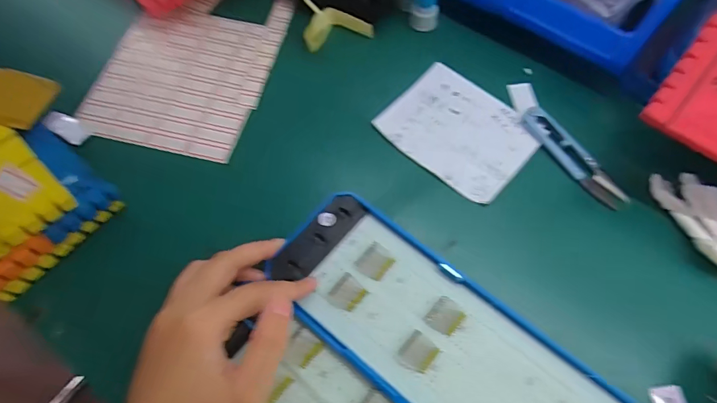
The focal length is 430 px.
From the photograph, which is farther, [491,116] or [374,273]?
[491,116]

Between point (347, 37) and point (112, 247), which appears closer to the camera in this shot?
point (112, 247)

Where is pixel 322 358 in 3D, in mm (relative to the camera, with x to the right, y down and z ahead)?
(-22, 99, 268)

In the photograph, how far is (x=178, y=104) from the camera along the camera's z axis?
368 millimetres

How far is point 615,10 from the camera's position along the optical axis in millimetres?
372

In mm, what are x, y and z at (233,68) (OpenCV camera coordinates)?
(-110, -117, 391)

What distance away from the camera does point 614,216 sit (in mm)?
339

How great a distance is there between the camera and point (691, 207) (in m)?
0.306

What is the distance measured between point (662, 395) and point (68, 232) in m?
0.404

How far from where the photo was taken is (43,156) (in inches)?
12.53

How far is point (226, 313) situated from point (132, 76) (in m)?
0.252

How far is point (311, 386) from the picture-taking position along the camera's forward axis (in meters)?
0.261

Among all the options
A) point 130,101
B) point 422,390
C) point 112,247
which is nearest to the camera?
point 422,390

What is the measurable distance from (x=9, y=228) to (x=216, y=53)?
0.692 ft

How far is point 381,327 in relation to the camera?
278mm

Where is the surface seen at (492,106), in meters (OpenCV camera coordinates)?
(0.114, -0.080, 0.364)

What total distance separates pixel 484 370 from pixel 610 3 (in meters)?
0.328

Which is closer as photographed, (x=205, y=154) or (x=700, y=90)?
(x=700, y=90)

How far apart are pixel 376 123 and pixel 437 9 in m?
0.131

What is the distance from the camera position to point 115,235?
12.91 inches

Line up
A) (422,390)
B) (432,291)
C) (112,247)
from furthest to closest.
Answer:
(112,247) > (432,291) > (422,390)

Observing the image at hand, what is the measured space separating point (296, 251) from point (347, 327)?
0.063m

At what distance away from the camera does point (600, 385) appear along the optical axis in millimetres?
254
